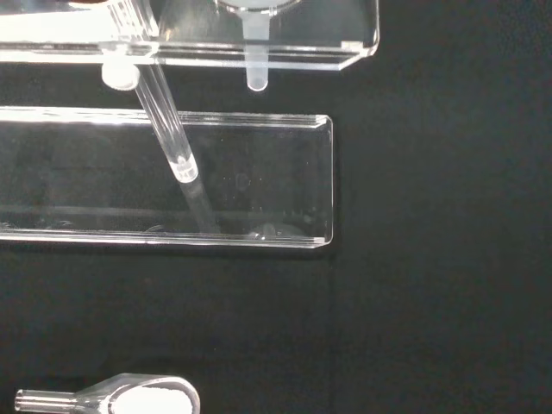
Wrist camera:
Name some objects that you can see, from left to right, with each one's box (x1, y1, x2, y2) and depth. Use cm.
- clear acrylic rack: [0, 0, 380, 248], 36.1 cm
- clear glass funnel: [15, 373, 200, 414], 29.9 cm
- white plastic tube: [215, 0, 300, 91], 17.9 cm

